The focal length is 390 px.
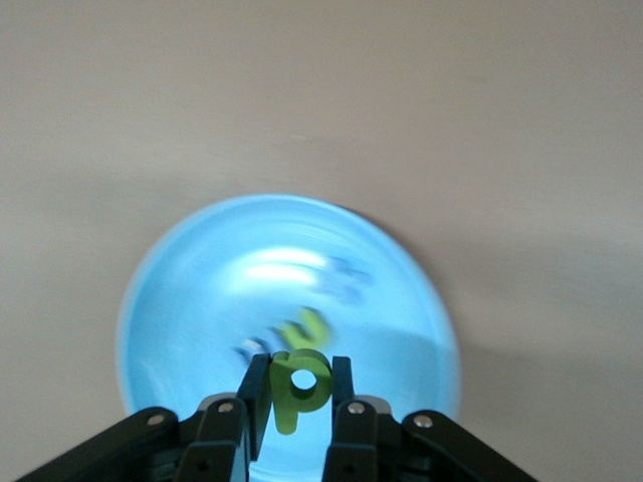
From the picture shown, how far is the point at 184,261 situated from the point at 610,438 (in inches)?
10.45

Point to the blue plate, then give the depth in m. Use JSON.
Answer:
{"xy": [181, 300], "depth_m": 0.246}

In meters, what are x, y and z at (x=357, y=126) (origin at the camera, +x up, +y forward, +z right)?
(0.072, 0.234, 0.020)

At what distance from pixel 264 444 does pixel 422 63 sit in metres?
0.253

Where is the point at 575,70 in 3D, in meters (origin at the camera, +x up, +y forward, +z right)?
(0.096, 0.212, 0.137)

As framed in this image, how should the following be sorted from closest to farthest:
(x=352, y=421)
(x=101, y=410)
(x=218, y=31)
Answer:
(x=352, y=421) → (x=218, y=31) → (x=101, y=410)

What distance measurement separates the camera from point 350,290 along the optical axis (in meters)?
0.230

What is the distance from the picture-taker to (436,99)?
225 mm

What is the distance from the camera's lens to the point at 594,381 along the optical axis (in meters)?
0.215

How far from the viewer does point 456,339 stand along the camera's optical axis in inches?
8.96

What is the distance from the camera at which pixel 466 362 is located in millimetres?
227

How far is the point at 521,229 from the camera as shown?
0.720 ft

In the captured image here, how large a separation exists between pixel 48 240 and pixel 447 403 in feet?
0.947

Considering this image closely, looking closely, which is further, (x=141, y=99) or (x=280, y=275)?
(x=141, y=99)

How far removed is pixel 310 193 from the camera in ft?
0.790

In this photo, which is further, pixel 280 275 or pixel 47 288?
pixel 47 288

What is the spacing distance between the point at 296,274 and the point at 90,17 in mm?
228

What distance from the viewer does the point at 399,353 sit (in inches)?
8.93
